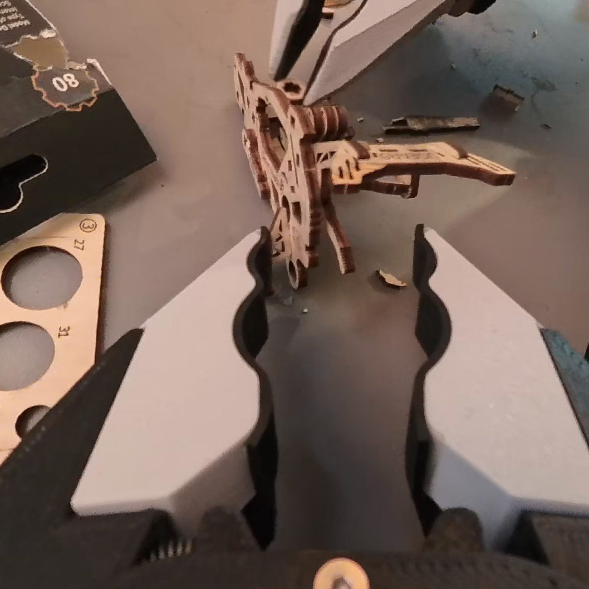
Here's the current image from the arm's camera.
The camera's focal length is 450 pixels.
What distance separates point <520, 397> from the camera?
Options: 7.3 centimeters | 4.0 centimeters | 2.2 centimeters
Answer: 7.3 centimeters
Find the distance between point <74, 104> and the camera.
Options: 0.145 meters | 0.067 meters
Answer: 0.145 meters
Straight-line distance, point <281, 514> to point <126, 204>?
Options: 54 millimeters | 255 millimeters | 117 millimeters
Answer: 117 millimeters
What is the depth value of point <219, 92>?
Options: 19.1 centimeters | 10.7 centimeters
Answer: 19.1 centimeters
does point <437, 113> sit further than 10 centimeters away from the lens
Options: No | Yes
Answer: Yes
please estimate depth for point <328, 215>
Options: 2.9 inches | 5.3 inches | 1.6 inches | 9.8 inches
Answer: 5.3 inches
